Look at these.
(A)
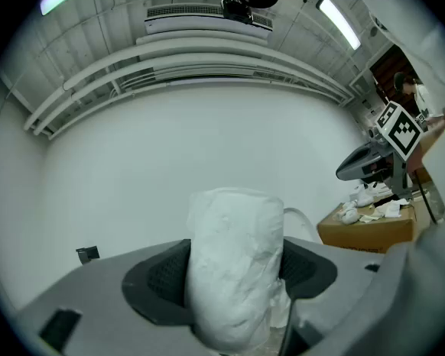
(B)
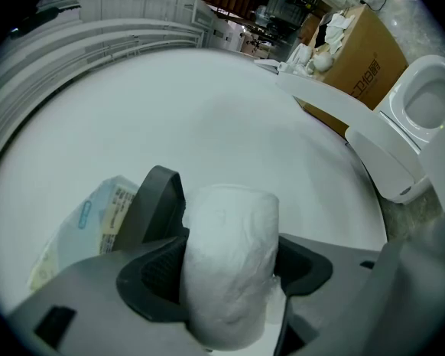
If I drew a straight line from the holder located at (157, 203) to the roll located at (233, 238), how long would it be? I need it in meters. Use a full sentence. distance from the holder located at (157, 203) to the roll located at (233, 238) is roughly 0.06 meters
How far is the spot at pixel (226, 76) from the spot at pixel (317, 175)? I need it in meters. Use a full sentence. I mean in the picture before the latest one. The 3D distance between the spot at pixel (226, 76) and the spot at pixel (317, 175) comes to 1.64 meters.
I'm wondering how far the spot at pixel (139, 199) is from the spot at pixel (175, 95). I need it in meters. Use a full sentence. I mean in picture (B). Measured in 3D, the distance from the spot at pixel (175, 95) to the spot at pixel (139, 199) is 0.37 meters.
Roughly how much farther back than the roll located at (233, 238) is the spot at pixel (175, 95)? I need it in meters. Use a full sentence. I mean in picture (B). The spot at pixel (175, 95) is farther from the camera than the roll located at (233, 238) by 0.25 meters.
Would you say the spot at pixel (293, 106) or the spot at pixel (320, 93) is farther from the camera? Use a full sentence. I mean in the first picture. Comparing the spot at pixel (320, 93) and the spot at pixel (293, 106), the more distant object is the spot at pixel (320, 93).
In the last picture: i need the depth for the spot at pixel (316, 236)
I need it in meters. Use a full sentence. In camera coordinates, the spot at pixel (316, 236) has a depth of 0.19 meters.
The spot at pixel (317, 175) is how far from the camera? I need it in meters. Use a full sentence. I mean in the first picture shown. The camera sees the spot at pixel (317, 175) at a depth of 1.03 meters.
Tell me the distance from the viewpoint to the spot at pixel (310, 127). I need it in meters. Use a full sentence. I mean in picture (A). The depth at the spot at pixel (310, 127) is 1.29 meters.
